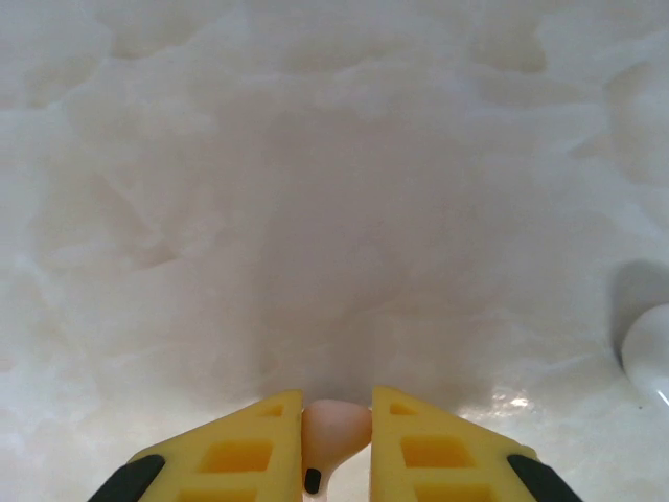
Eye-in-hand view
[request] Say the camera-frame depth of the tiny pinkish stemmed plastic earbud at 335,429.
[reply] 88 mm
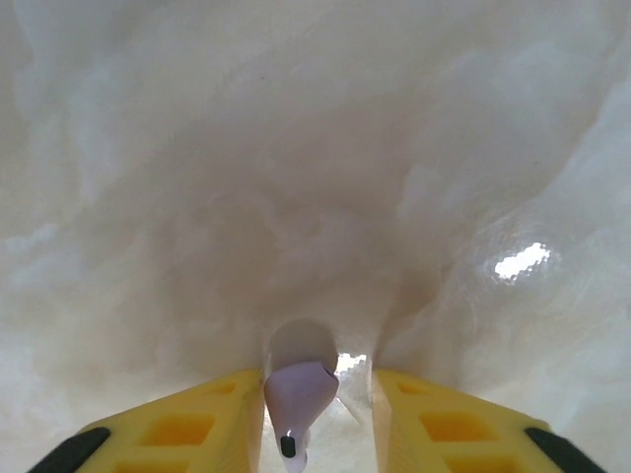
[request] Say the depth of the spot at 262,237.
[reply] 81 mm
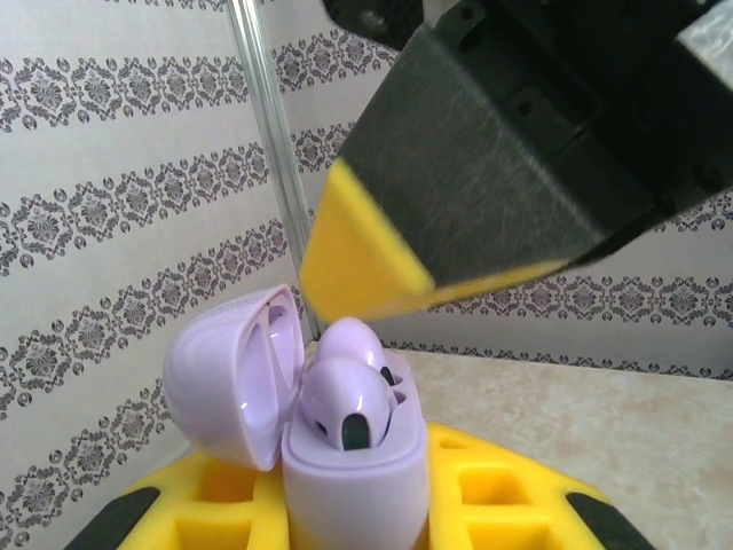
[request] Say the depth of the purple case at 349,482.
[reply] 54 mm
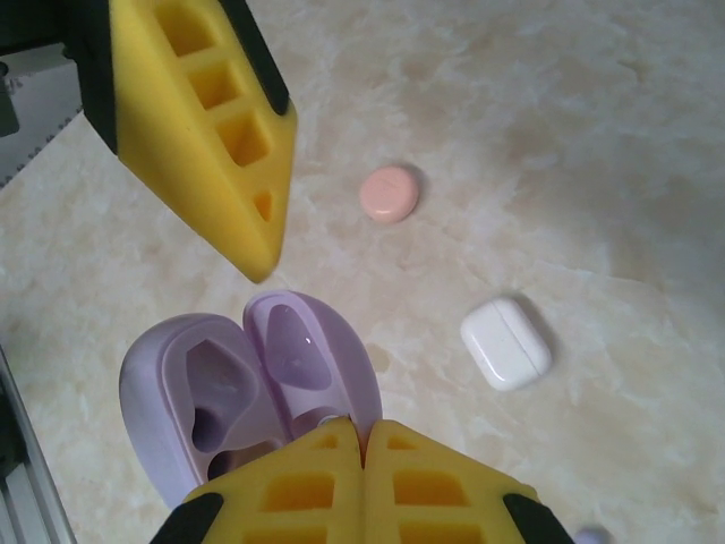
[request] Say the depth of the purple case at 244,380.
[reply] 87 mm
